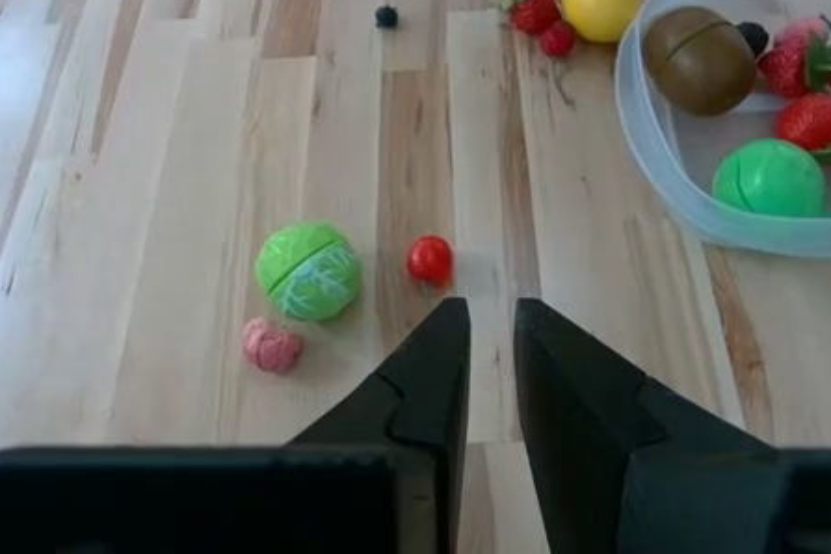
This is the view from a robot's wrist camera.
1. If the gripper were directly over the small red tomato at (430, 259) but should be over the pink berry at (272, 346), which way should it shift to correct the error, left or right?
left
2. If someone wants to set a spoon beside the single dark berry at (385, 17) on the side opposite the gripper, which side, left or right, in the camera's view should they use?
left
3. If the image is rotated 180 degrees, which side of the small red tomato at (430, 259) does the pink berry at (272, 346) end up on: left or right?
right
